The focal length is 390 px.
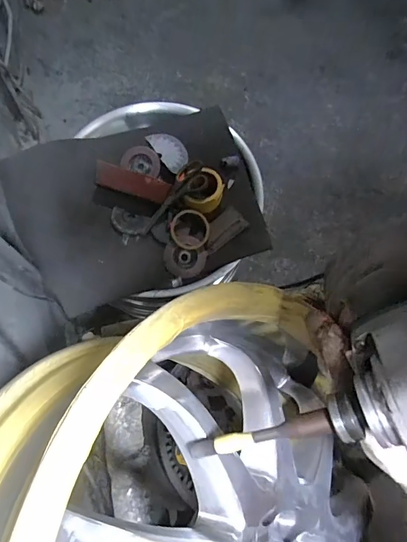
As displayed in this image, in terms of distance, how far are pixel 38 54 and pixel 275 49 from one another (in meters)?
0.84

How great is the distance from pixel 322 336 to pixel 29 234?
742 millimetres

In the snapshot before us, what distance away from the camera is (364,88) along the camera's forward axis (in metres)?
1.44

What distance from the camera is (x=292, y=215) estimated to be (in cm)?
132.1

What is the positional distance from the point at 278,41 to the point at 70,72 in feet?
2.43

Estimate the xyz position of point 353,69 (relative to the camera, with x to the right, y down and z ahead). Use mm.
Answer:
(514, -701, 1446)

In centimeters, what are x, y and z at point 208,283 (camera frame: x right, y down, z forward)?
(0.6, 2.9, 85.1)

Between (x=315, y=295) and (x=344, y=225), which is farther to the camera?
(x=344, y=225)

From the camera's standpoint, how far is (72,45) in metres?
1.44

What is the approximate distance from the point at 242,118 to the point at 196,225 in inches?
26.11

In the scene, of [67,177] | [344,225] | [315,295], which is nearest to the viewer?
[315,295]

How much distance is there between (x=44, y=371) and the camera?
40.3cm

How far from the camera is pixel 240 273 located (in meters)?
1.23

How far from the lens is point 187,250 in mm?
864

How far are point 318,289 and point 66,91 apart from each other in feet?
4.27

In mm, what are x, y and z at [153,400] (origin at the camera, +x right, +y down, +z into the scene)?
(-41, 104, 303)

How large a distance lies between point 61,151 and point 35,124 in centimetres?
54.0

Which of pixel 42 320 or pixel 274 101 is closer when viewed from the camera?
pixel 42 320

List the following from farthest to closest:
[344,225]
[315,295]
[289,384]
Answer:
[344,225]
[315,295]
[289,384]

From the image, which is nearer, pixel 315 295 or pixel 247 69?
pixel 315 295

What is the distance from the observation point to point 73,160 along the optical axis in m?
0.88

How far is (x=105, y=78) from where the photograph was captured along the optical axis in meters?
1.42

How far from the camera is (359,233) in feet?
4.38
